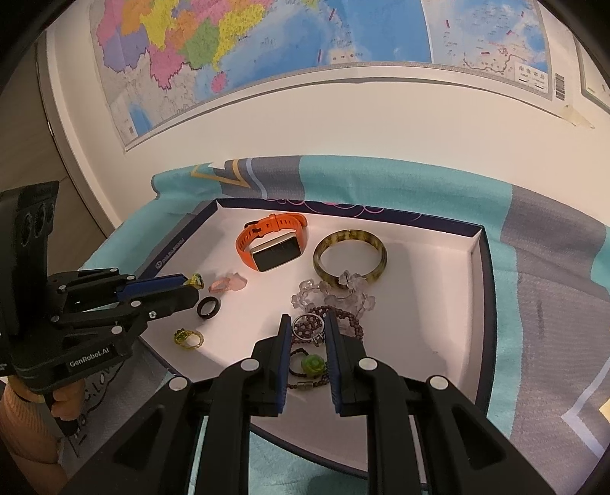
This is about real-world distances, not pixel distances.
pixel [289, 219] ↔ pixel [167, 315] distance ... 14.7 cm
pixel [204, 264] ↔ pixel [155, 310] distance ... 11.3 cm
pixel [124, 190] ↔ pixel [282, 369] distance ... 101.9 cm
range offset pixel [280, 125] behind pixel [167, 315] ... 13.1 cm
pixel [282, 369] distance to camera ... 8.0 cm
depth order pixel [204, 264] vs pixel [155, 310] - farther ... Pixel [204, 264]
